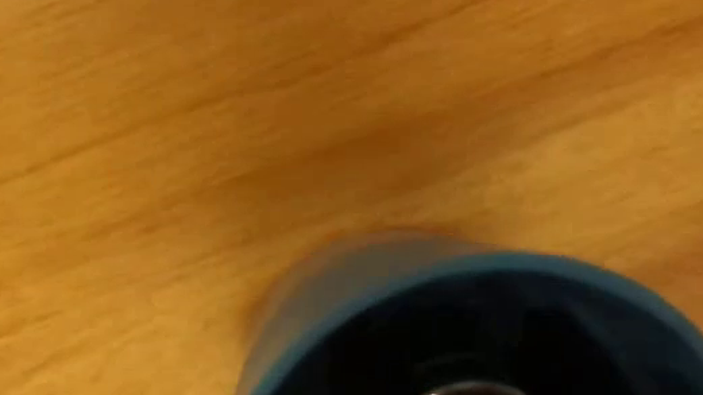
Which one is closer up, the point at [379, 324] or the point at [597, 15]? The point at [379, 324] sits closer.
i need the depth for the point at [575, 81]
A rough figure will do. It's about 8 inches away.
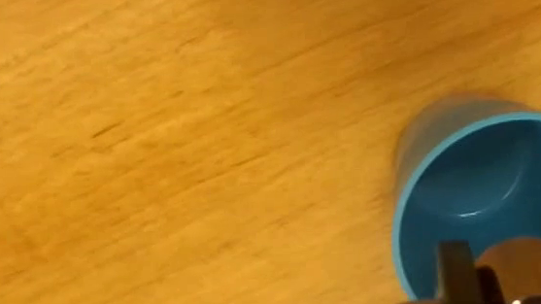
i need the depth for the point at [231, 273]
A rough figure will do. It's about 12 inches away.
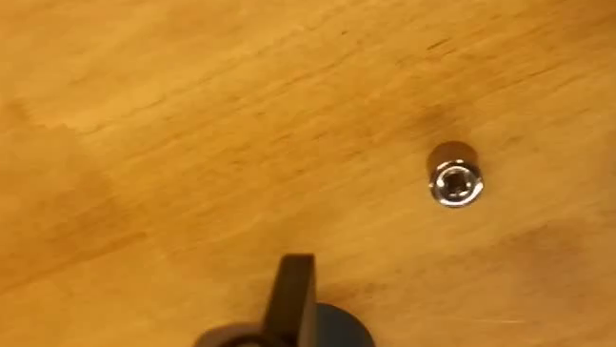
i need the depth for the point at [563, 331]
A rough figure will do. It's about 16 inches away.
